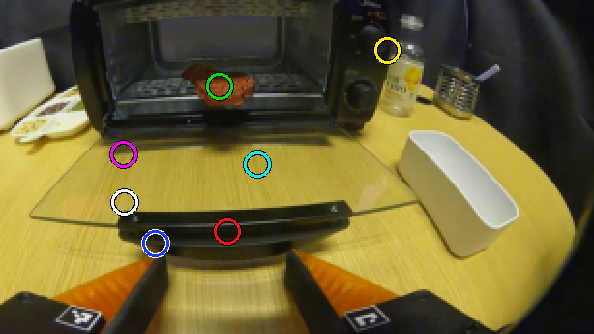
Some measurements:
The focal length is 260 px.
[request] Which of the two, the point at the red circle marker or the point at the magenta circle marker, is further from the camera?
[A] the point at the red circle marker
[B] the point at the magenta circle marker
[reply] B
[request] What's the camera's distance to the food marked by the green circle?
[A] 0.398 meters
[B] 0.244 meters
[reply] B
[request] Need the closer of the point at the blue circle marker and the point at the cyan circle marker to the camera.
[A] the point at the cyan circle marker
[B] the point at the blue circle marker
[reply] B
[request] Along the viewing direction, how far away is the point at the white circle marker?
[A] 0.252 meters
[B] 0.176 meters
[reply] B
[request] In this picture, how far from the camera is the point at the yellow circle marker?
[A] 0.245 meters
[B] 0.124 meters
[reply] A
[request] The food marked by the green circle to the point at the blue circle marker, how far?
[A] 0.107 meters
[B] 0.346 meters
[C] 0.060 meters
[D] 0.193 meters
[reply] D
